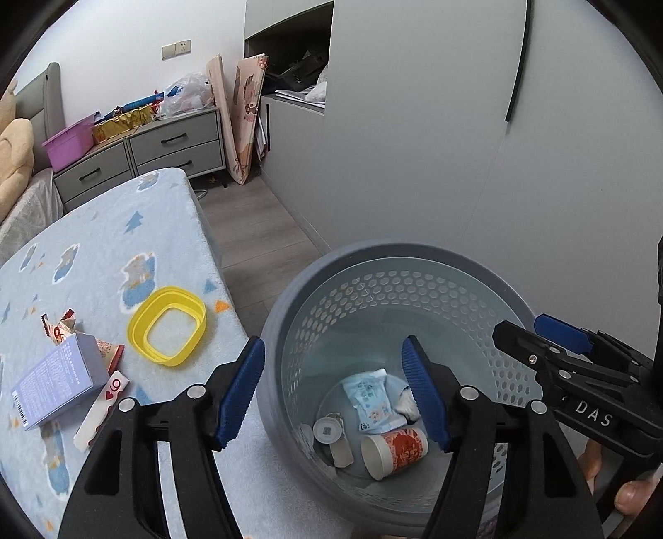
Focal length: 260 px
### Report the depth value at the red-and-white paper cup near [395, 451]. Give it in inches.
approximately 10.9 inches

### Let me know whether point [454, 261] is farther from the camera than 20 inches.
nope

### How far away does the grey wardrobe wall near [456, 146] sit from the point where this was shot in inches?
approximately 12.9 inches

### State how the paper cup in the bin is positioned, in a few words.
lying on its side

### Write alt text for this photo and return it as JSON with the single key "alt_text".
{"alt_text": "Gripper view of a grey bin holding a paper cup and a light blue packet, beside a blue patterned cloth with a yellow ring-shaped object and small packages on it."}

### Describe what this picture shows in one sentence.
A black gripper with blue finger pads is held over a grey perforated bin with a few discarded items inside, next to a surface covered in light blue patterned cloth in a bedroom.

